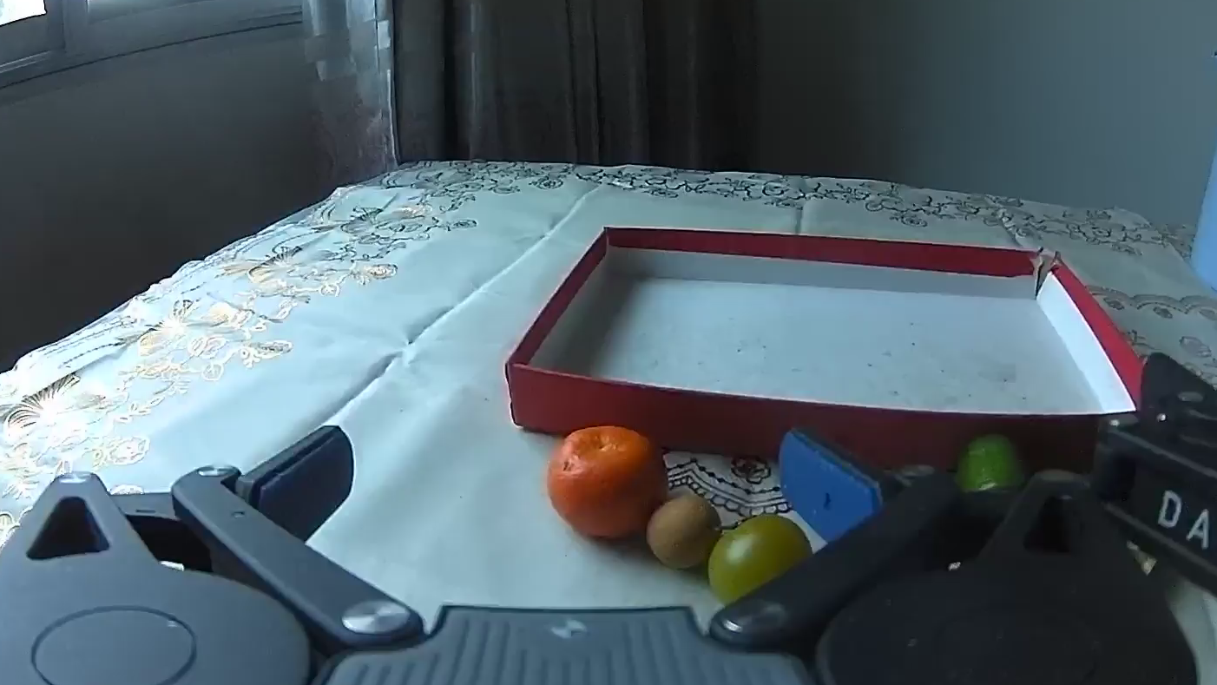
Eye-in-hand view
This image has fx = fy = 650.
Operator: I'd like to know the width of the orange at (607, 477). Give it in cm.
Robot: 4.4
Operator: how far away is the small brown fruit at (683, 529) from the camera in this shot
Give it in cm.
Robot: 20.6
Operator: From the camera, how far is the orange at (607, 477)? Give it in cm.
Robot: 22.0
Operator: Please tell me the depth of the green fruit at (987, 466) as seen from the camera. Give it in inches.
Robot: 7.8
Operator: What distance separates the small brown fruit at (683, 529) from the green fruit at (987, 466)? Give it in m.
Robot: 0.119
